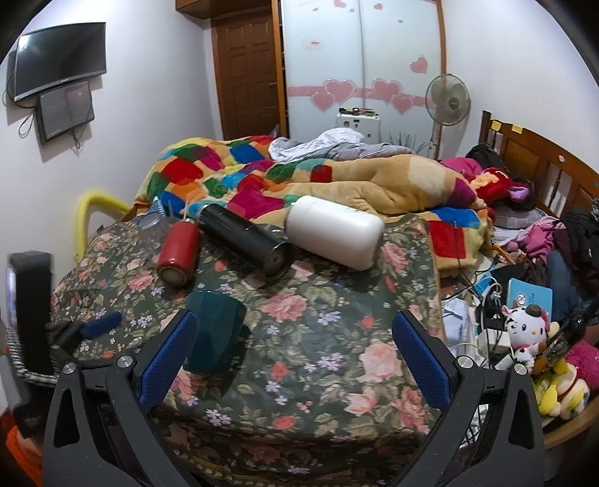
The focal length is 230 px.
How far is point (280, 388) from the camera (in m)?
0.219
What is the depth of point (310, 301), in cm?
30.7
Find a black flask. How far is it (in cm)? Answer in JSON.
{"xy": [245, 240], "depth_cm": 32.5}
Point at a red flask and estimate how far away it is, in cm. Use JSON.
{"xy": [178, 255], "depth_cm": 31.9}
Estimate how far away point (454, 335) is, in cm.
38.0
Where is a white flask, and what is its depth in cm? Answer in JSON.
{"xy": [333, 232], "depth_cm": 30.9}
